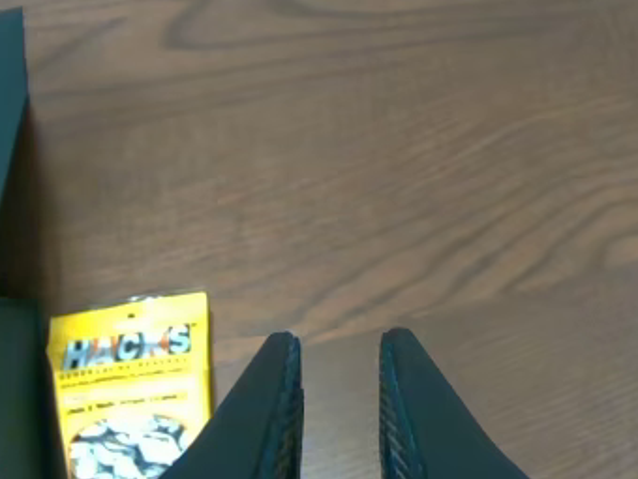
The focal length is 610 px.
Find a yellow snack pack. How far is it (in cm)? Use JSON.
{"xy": [126, 352], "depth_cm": 42.2}
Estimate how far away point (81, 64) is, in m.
0.493
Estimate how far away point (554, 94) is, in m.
0.478
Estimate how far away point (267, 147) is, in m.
0.472
